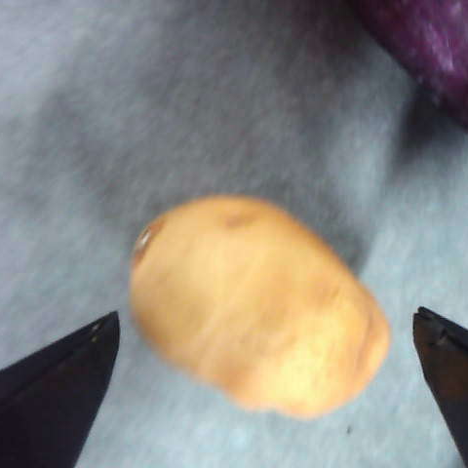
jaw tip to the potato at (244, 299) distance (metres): 0.014
